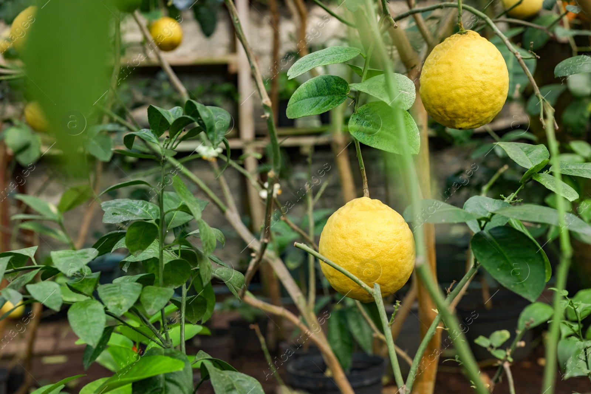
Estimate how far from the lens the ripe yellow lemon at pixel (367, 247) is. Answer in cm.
58.0 cm

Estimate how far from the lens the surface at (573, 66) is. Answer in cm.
65.7 cm

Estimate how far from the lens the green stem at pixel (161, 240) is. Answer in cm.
58.1 cm

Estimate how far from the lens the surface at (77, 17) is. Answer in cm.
24.4 cm

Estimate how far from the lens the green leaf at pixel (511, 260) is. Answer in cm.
50.7 cm

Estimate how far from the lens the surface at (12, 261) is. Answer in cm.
59.7 cm

